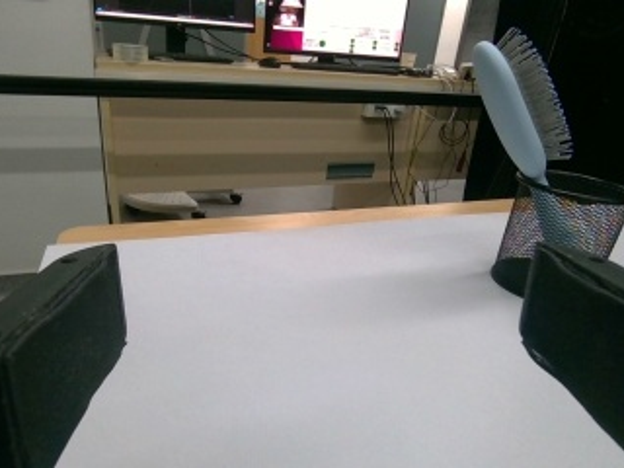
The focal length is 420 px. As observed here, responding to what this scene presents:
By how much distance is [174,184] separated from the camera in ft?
4.756

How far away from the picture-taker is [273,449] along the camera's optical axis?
0.688 ft

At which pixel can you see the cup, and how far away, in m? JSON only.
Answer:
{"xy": [564, 234], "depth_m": 0.353}

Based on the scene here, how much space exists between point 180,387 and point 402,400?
13.0cm

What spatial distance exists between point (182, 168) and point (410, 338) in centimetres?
127.4

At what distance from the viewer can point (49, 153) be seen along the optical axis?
3.936 feet

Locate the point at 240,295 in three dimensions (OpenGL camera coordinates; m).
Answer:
(-0.058, -0.049, -0.337)

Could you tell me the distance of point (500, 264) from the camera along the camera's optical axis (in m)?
0.402

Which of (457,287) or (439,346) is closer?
(439,346)

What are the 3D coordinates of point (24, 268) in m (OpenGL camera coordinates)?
(-0.937, -0.111, -1.297)

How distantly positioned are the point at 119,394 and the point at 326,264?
222 mm

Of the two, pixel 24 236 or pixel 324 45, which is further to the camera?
pixel 324 45

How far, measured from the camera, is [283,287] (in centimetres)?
35.5

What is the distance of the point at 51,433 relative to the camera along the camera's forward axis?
0.205 feet

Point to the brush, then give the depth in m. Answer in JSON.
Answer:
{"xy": [517, 96], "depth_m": 0.323}

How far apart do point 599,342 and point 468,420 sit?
0.627 feet

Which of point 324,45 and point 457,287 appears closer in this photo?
point 457,287

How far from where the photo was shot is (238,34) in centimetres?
180.4

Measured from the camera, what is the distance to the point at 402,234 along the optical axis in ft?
1.615
